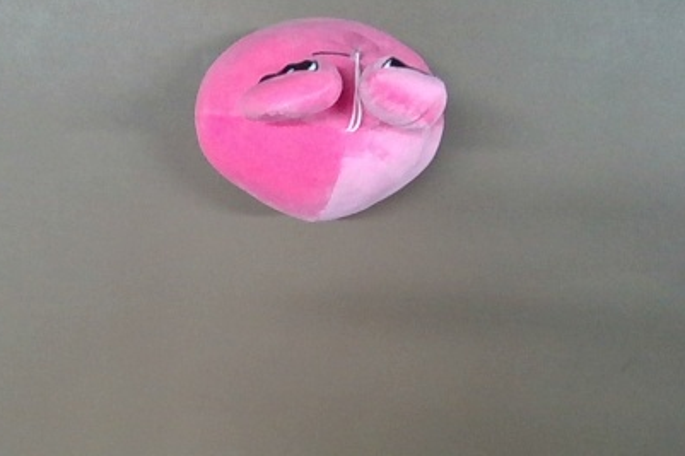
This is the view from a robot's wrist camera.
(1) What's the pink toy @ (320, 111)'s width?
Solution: Maybe 16.2 cm.
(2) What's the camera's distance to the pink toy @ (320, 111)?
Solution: Close to 41.6 cm.
